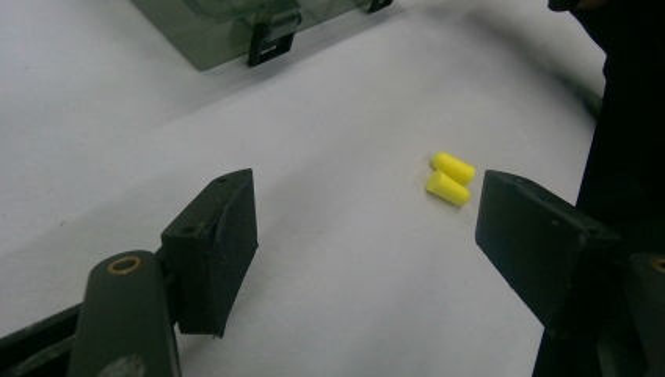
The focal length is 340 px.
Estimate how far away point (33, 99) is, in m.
0.128
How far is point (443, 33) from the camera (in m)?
0.284
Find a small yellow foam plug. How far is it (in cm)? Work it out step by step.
Position in the image: (444, 187)
Edges: (430, 179), (468, 198)
Apparent size = √((468 - 430)² + (198 - 179)²) = 42 px
True size ≈ 2.4 cm
Depth = focal length × true size / apparent size = 340 × 2.4 / 42 = 19.4 cm
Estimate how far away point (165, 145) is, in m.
0.141
